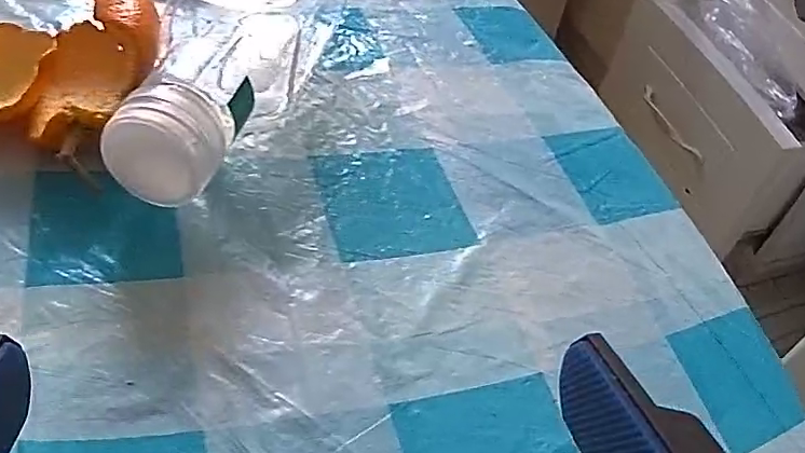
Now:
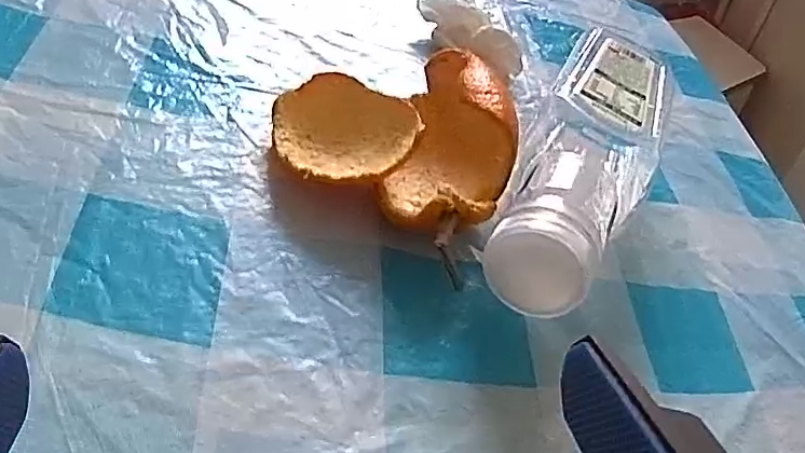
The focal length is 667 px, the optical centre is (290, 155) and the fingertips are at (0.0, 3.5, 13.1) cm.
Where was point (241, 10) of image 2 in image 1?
out of view
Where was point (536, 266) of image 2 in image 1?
[151, 156]
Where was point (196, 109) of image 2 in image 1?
out of view
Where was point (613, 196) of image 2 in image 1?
[239, 71]
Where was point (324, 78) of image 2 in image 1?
out of view
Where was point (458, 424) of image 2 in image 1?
[95, 324]
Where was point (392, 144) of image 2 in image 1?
[29, 75]
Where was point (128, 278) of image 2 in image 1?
out of view
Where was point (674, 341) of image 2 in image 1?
[370, 207]
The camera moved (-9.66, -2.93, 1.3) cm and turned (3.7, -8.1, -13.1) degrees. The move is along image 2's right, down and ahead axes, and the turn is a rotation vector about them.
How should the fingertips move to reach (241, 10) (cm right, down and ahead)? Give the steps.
Match in image 1: out of view, so can't triangulate
Depth ≈ 35.1 cm
Right of the camera ≈ -2.7 cm
Down from the camera ≈ -7.8 cm
From the fingertips = (right, down, depth) - fingertips = (-2.7, -7.8, 35.1) - (0.0, 3.5, 13.1) = (-2.7, -11.3, 22.0) cm
Is that point where the fingertips would close? no
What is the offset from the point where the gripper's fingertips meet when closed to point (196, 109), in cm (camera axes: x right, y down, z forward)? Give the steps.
Match in image 1: out of view, so can't triangulate
Depth ≈ 28.2 cm
Right of the camera = (x - centre x) * depth / focal length = (196 - 290) * 28.2 / 667 = -4.0 cm
Down from the camera = (y - centre y) * depth / focal length = (109 - 155) * 28.2 / 667 = -1.9 cm
From the fingertips = (right, down, depth) - fingertips = (-4.0, -1.9, 28.2) - (0.0, 3.5, 13.1) = (-4.0, -5.4, 15.1) cm
Is that point where the fingertips would close? no
